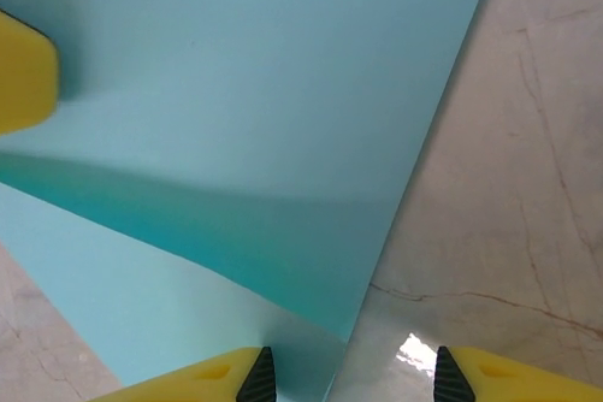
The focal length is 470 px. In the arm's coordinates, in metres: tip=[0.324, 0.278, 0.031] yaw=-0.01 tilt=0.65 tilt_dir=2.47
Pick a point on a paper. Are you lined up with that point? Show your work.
Paper: at (260, 52)
Going straight down, the gripper lands at: (397, 339)
Error right in the picture ~ -0.029 m
Error up in the picture ~ 0.067 m
Picture right, in the arm's axes = (cos(yaw), sin(yaw)) = (cos(-0.01), sin(-0.01)) = (1.000, -0.010)
Picture up, in the arm's axes = (-sin(yaw), cos(yaw)) = (0.010, 1.000)
Move = error right * picture right + error up * picture up = -0.029 * (1.000, -0.010) + 0.067 * (0.010, 1.000) = (-0.028, 0.067) m
Goal = tip + move = (0.324, 0.278) + (-0.028, 0.067) = (0.296, 0.345) m
Distance to move = sqrt((-0.028)**2 + 0.067**2) = 0.073 m
Lined up (within 0.02 m)? 0.073 >= 0.02, so no
